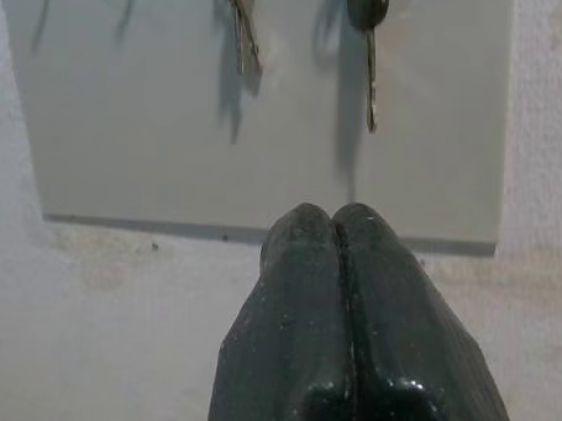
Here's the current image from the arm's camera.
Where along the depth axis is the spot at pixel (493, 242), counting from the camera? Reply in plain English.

The distance between the lens and the spot at pixel (493, 242) is 24 centimeters.

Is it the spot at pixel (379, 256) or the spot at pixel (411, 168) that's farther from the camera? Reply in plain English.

Checking the spot at pixel (379, 256) against the spot at pixel (411, 168), the farther from the camera turns out to be the spot at pixel (411, 168).

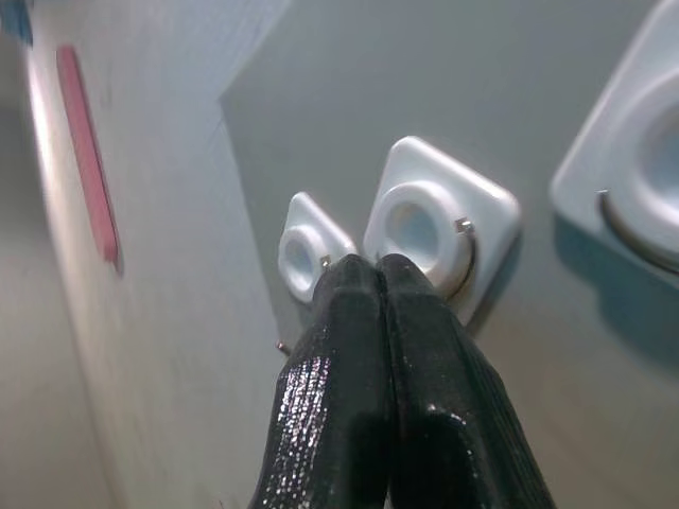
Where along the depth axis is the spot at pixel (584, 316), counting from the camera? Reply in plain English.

The distance between the lens and the spot at pixel (584, 316) is 8 centimeters.

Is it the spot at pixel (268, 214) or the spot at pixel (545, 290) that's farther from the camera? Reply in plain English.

Checking the spot at pixel (268, 214) against the spot at pixel (545, 290), the farther from the camera turns out to be the spot at pixel (268, 214).

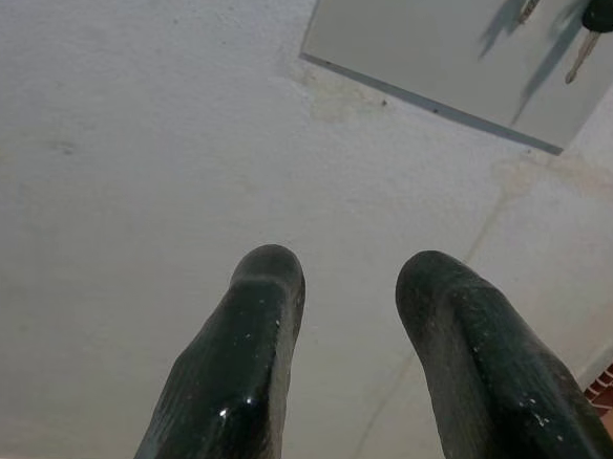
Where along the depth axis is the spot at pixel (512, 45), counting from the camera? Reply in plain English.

The distance between the lens and the spot at pixel (512, 45) is 38 centimeters.

